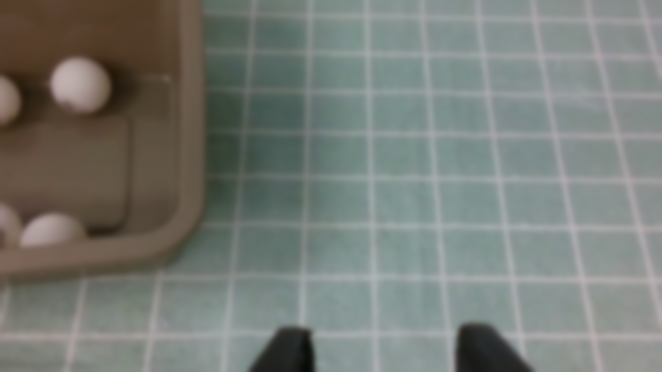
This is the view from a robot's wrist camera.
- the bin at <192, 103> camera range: 43.5 centimeters
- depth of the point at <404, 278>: 47.1 centimeters
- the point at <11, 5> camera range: 49.7 centimeters
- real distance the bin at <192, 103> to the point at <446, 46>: 24.0 centimeters
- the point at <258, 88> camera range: 55.5 centimeters
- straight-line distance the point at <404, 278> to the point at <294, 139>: 13.9 centimeters
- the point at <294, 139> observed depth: 53.0 centimeters
